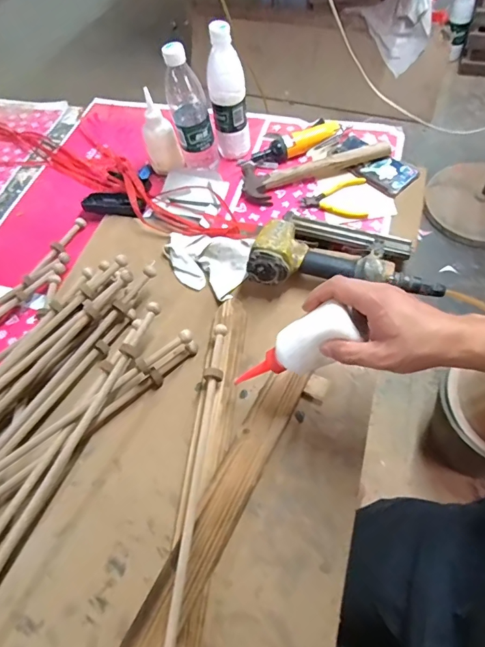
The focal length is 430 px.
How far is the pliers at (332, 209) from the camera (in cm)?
75.4
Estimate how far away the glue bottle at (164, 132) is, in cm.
78.3
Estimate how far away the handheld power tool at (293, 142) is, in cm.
81.8
